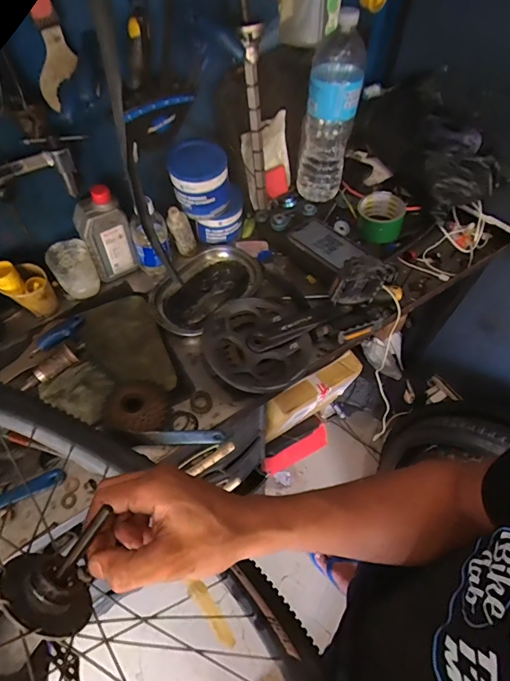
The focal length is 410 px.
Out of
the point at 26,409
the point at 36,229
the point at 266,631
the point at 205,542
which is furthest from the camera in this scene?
the point at 36,229

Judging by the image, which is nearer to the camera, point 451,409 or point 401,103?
point 401,103

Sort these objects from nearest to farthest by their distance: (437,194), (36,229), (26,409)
1. (26,409)
2. (36,229)
3. (437,194)

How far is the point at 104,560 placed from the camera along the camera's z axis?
0.285 metres

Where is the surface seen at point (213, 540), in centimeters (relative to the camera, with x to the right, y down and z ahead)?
(-3.0, 14.5, 29.8)

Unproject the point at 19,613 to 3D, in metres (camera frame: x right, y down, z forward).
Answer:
(-0.145, 0.168, 0.253)

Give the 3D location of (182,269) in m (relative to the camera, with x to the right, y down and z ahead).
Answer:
(-0.146, -0.142, 0.823)

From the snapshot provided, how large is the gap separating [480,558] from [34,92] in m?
0.706

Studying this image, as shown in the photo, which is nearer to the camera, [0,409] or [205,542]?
[205,542]

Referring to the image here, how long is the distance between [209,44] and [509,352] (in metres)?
0.920

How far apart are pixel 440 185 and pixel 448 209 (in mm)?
48

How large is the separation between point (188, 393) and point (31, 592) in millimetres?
411

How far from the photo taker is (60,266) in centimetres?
74.7

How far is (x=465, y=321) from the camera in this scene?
3.437 ft

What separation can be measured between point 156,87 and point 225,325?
360mm

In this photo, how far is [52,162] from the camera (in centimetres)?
60.7

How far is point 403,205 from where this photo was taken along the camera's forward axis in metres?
0.801

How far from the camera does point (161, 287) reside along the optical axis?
76.8 cm

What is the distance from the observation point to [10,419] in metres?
0.492

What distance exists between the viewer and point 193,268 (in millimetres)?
827

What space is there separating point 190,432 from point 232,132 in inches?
20.56

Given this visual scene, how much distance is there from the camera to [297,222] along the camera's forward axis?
32.94 inches

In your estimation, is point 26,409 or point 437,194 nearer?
point 26,409
